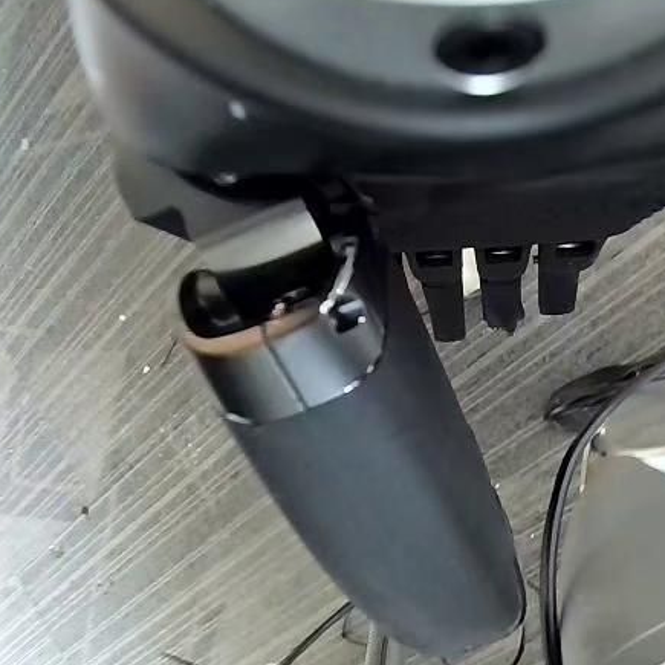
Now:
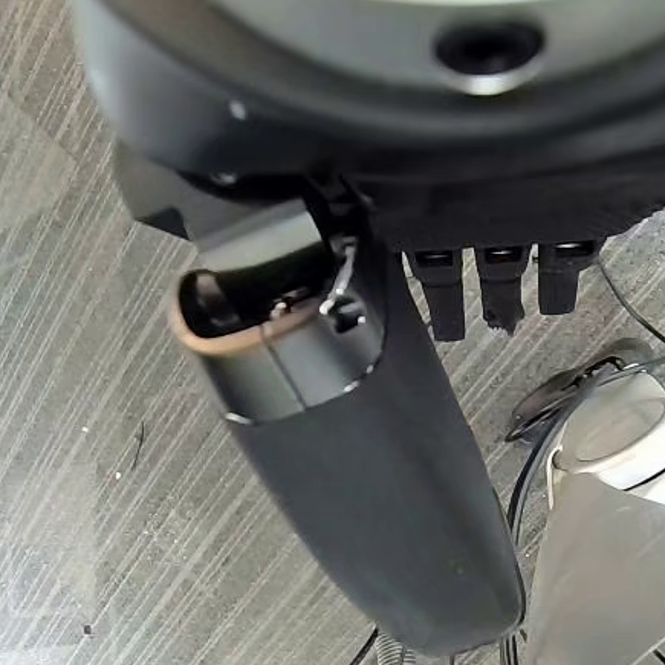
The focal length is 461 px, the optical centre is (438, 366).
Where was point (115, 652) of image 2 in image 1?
[107, 537]
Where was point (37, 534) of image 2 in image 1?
[55, 409]
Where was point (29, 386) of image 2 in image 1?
[75, 263]
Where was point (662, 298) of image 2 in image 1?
out of view
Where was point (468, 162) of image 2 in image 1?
on the gripper
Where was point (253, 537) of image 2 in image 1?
hidden
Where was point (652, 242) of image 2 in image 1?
out of view
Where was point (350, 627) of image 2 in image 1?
hidden
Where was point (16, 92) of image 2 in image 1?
out of view
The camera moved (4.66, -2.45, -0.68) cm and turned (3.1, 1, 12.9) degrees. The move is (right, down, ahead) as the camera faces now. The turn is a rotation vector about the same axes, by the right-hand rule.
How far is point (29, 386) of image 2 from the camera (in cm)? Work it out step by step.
Same point in image 1: (75, 263)
Lens distortion: small
Corrected for the turn = (75, 263) rotated by (-3.1, -1, -12.9) degrees = (53, 372)
Disparity in x = 53 - 29 = 24 px
Pixels from centre = 53 - 438 = -385 px
Depth = (focal length · move right - pixels from centre · move ahead) / disparity = (461 · 4.66 - (-385) · (-0.68)) / 24 = (2148.26 - 261.8) / 24 = 1886.46 / 24 = 78.6 cm
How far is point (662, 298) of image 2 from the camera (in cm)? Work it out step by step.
Same point in image 1: out of view, so can't triangulate
Depth ≈ 53.4 cm
